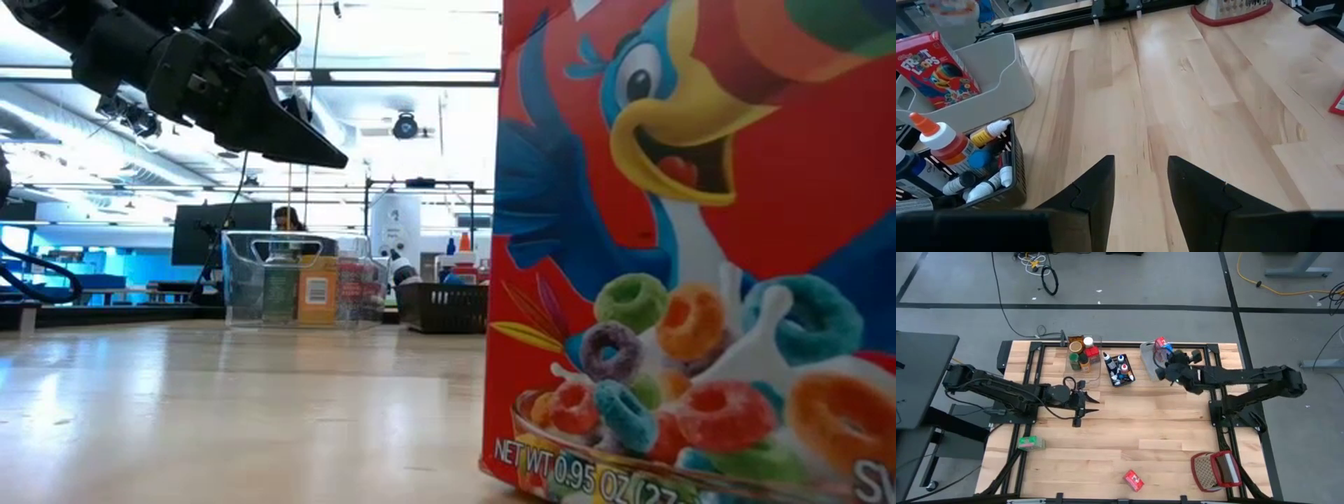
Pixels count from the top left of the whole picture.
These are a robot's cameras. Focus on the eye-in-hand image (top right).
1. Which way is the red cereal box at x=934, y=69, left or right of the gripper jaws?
Left.
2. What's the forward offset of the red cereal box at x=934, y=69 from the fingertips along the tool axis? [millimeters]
~272 millimeters.
